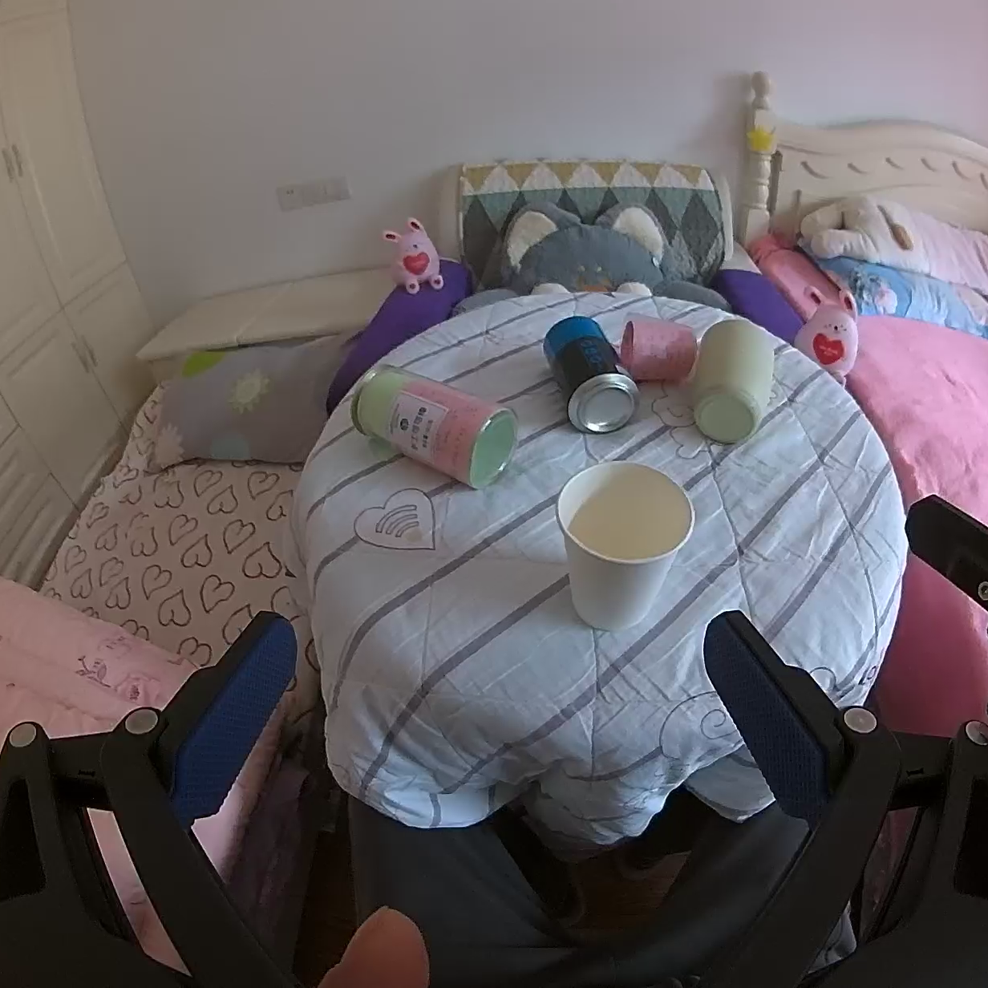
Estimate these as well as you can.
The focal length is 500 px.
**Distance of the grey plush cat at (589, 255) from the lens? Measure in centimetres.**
Approximately 99 cm.

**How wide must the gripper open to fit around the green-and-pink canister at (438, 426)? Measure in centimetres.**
Something like 6 cm.

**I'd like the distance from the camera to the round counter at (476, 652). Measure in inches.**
About 11 in from the camera.

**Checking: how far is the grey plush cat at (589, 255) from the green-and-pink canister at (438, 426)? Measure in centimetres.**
My estimate is 80 cm.

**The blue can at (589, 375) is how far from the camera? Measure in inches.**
I'd estimate 15 in.

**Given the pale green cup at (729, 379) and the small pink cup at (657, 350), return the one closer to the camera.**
The pale green cup.

